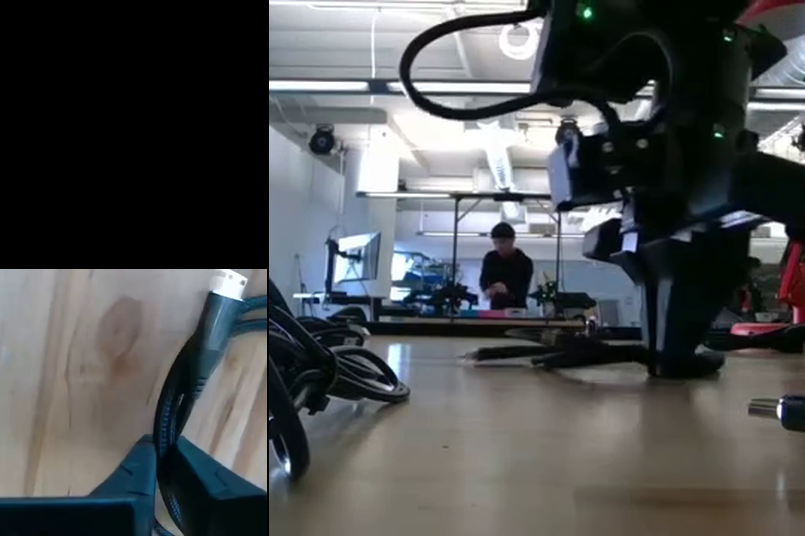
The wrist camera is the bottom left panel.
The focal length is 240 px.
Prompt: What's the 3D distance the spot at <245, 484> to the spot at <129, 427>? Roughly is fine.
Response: 2 inches

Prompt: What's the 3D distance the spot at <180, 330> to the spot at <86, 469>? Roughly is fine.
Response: 3 inches

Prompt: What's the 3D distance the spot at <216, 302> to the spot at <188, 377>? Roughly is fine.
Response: 1 inch

